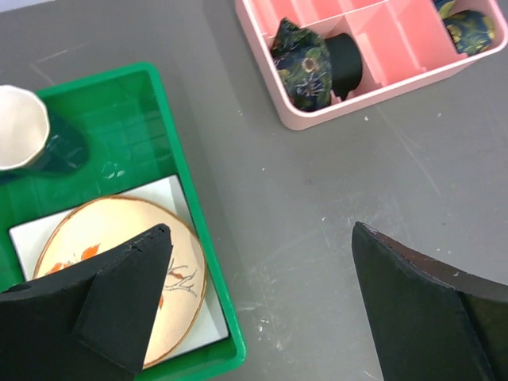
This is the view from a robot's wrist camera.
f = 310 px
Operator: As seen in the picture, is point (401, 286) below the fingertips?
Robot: Yes.
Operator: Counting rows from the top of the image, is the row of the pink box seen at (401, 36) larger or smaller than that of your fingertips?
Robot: Smaller.
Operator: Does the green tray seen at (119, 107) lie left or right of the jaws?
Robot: Left.
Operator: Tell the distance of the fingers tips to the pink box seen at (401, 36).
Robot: 39.4 cm.
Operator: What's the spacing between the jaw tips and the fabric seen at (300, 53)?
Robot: 29.3 cm.
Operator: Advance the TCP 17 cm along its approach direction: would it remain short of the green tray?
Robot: Yes.
